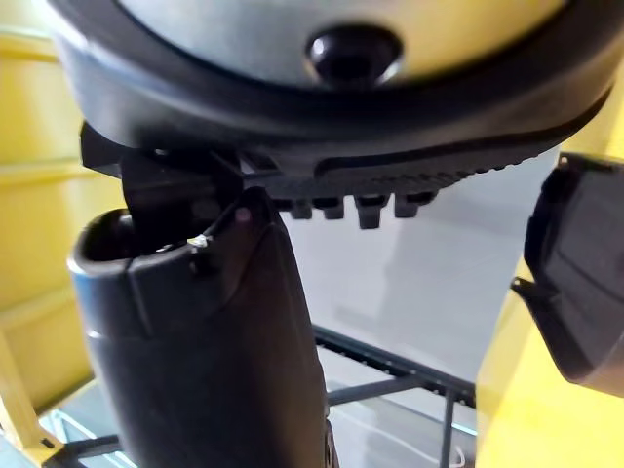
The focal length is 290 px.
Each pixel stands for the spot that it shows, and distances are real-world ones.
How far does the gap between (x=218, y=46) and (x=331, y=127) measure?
0.023 m

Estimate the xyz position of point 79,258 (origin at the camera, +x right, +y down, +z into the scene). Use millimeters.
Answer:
(-46, 4, 57)

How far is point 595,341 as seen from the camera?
15.0 centimetres

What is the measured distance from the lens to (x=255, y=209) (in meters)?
0.066

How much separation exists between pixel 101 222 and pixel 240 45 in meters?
0.048

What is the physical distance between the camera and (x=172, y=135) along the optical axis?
0.060 metres

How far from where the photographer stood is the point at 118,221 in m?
0.066

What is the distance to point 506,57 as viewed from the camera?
0.050m

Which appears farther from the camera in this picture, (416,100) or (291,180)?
(291,180)

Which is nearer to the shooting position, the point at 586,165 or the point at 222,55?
the point at 222,55

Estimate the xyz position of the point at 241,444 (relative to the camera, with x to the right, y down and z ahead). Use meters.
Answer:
(-0.016, 0.044, 0.062)

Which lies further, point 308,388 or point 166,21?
point 308,388

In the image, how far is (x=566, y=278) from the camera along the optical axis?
0.169 metres

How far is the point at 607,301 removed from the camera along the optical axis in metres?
0.147

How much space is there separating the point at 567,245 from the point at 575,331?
48mm

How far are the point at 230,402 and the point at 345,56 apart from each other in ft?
0.222

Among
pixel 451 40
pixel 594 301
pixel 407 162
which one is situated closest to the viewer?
pixel 451 40

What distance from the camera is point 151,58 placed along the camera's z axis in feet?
0.162

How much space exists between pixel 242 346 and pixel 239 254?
0.061 feet

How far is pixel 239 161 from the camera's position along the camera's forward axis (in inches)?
2.66

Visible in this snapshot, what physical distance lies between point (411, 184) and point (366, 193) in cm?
1.4

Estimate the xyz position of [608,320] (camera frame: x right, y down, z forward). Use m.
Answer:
(0.146, 0.041, 0.145)

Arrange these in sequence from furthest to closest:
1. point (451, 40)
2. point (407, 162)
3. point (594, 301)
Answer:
point (594, 301)
point (407, 162)
point (451, 40)
